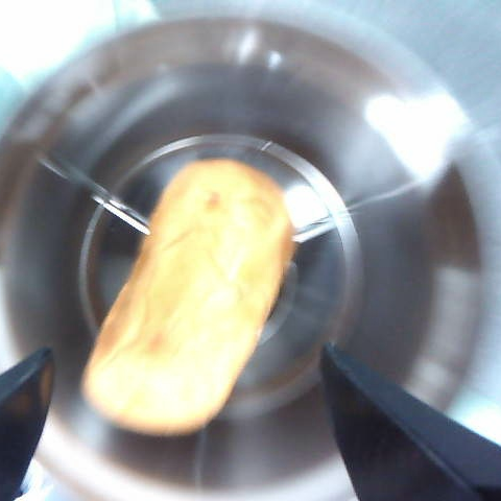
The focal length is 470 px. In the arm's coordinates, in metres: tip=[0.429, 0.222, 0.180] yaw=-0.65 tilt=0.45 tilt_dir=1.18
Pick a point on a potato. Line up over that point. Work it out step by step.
Potato: pixel (176, 339)
Where the gripper would land: (197, 351)
Error right in the image ≈ -0.006 m
Error up in the image ≈ 0.003 m
Image right, in the arm's axes = (cos(yaw), sin(yaw)) = (cos(-0.65), sin(-0.65)) = (0.796, -0.605)
Image up, in the arm's axes = (-sin(yaw), cos(yaw)) = (0.605, 0.796)
Move = error right * image right + error up * image up = -0.006 * (0.796, -0.605) + 0.003 * (0.605, 0.796) = (-0.003, 0.006) m
New position = tip + move = (0.429, 0.222) + (-0.003, 0.006) = (0.426, 0.228) m
Length of the move = sqrt((-0.003)^2 + 0.006^2) = 0.007 m
Lined up before moving (within 0.02 m)? 0.007 < 0.02, so yes
